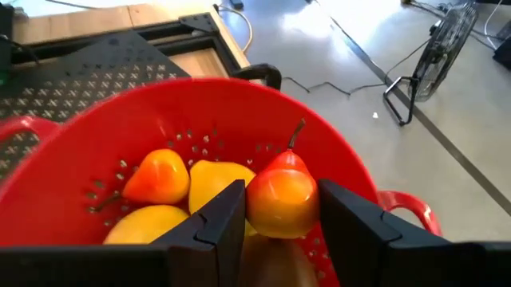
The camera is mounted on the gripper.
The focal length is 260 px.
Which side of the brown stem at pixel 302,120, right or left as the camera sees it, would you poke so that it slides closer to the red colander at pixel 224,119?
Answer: right
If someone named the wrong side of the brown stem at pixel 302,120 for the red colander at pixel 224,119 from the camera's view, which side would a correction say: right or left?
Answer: left
